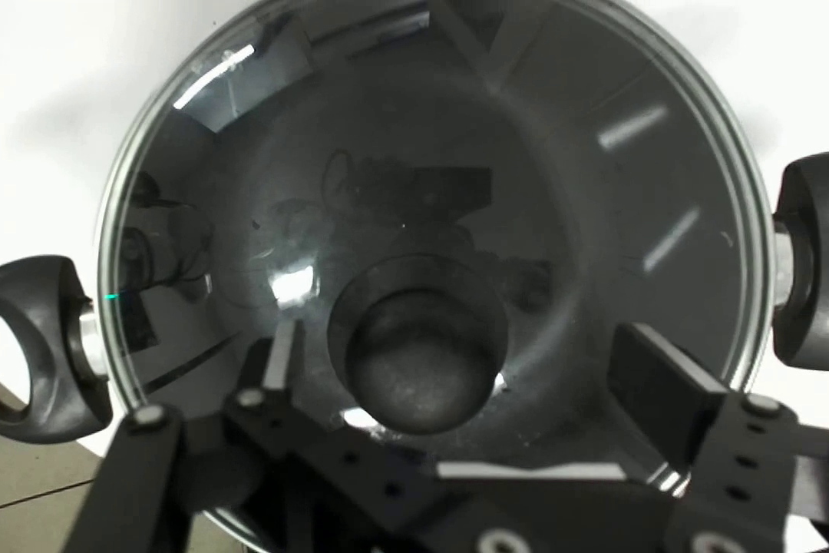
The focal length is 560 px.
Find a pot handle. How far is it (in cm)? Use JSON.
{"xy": [28, 293], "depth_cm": 23.3}
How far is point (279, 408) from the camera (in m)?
0.11
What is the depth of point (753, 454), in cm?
9.3
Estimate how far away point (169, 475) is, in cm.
9.4
